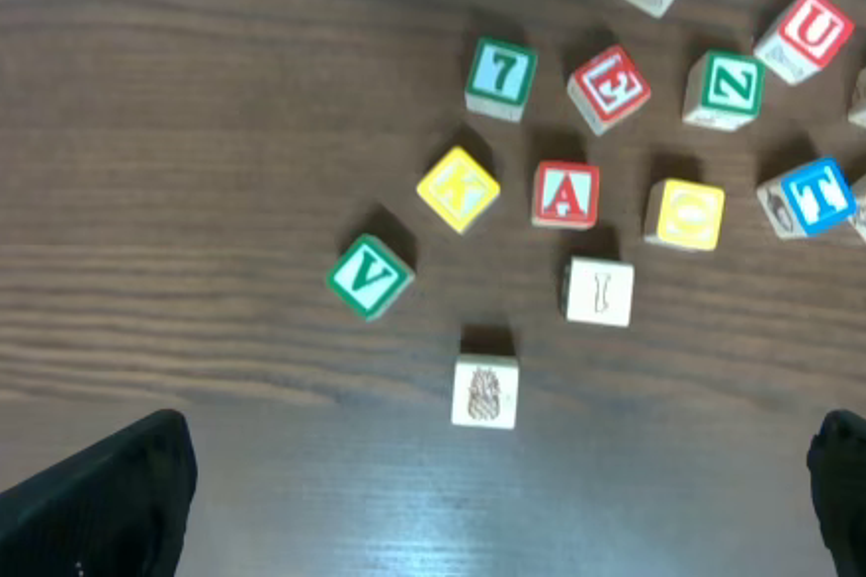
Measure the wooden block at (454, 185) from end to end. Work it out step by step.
Physical size ≈ 3.2 cm
Edges: (433, 166), (481, 211)
Apparent size = √((481 − 433)² + (211 − 166)²) = 66 px
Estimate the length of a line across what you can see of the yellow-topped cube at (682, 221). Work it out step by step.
Physical size ≈ 3.3 cm
Edges: (678, 248), (689, 182)
Apparent size = √((689 − 678)² + (248 − 182)²) = 67 px
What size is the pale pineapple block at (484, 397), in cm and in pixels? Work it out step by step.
Physical size ≈ 3.3 cm
Edges: (482, 427), (487, 356)
Apparent size = √((487 − 482)² + (427 − 356)²) = 71 px
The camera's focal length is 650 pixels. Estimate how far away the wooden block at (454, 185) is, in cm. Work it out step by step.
Depth = focal length × physical size ÷ apparent size = 650 × 3.2 ÷ 66 = 31.5 cm
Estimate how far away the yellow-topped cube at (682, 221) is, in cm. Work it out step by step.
Depth = focal length × physical size ÷ apparent size = 650 × 3.3 ÷ 67 = 32.0 cm
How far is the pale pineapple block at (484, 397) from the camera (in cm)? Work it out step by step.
Depth = focal length × physical size ÷ apparent size = 650 × 3.3 ÷ 71 = 30.2 cm
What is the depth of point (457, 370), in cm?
30.6
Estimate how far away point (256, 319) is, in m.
0.336
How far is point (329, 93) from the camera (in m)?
0.345
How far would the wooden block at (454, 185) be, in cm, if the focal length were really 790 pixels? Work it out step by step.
Depth = focal length × physical size ÷ apparent size = 790 × 3.2 ÷ 66 = 38.3 cm
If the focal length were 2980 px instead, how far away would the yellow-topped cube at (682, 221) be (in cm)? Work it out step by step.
Depth = focal length × physical size ÷ apparent size = 2980 × 3.3 ÷ 67 = 146.8 cm
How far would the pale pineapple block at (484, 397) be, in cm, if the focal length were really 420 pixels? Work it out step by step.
Depth = focal length × physical size ÷ apparent size = 420 × 3.3 ÷ 71 = 19.5 cm
